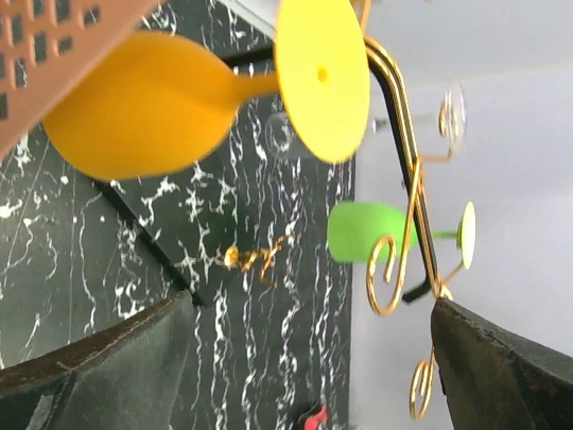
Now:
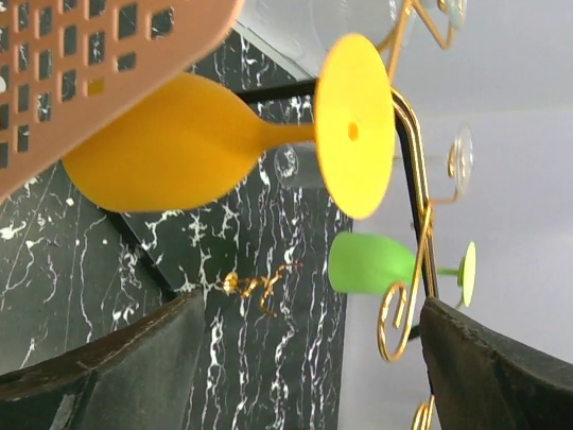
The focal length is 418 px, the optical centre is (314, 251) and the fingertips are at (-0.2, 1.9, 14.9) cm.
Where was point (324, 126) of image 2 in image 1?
[287, 67]
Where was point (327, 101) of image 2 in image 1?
[289, 41]
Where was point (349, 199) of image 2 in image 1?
[322, 144]
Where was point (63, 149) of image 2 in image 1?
[38, 112]
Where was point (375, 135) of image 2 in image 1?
[347, 77]
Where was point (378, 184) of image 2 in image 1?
[354, 129]
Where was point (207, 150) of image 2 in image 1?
[183, 106]
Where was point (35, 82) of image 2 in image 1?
[9, 48]
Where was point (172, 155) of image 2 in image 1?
[148, 114]
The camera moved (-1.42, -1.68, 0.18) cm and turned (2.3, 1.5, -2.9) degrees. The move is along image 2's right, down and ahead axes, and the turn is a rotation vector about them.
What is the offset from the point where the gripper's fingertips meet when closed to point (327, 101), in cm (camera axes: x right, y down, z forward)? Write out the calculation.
Same point in image 1: (289, 41)
Lens distortion: small
Without the rotation = (289, 41) rotated by (-2.3, -1.5, 2.9) degrees = (289, 60)
Parallax in y = 60 − 101 = -41 px
Pixels from centre = 60 − 251 = -191 px
Depth = (focal length × move down − pixels from centre × move ahead) ÷ parallax = (418 × (-1.68) − (-191) × 0.18) ÷ (-41) = (-702.24 − (-34.38)) ÷ (-41) = -667.86 ÷ (-41) = 16.3 cm
Right of the camera = (x − centre x) × depth ÷ focal length = (327 − 314) × 16.3 ÷ 418 = 0.5 cm
Down from the camera = (y − centre y) × depth ÷ focal length = (101 − 251) × 16.3 ÷ 418 = -5.8 cm
Offset = (right, down, depth) − fingertips = (0.5, -5.8, 16.3) − (-0.2, 1.9, 14.9) = (0.7, -7.7, 1.4) cm
Between the fingers? no
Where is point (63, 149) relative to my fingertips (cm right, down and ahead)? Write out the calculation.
Same point in image 1: (38, 112)
Lens distortion: small
Without the rotation = (38, 112) rotated by (-2.3, -1.5, 2.9) degrees = (33, 114)
Parallax in y = 114 − 149 = -35 px
Pixels from centre = 114 − 251 = -137 px
Depth = (focal length × move down − pixels from centre × move ahead) ÷ parallax = (418 × (-1.68) − (-137) × 0.18) ÷ (-35) = (-702.24 − (-24.66)) ÷ (-35) = -677.58 ÷ (-35) = 19.4 cm
Right of the camera ≈ -11.9 cm
Down from the camera ≈ -4.8 cm
Offset = (right, down, depth) − fingertips = (-11.9, -4.8, 19.4) − (-0.2, 1.9, 14.9) = (-11.7, -6.7, 4.5) cm
Between the fingers? no
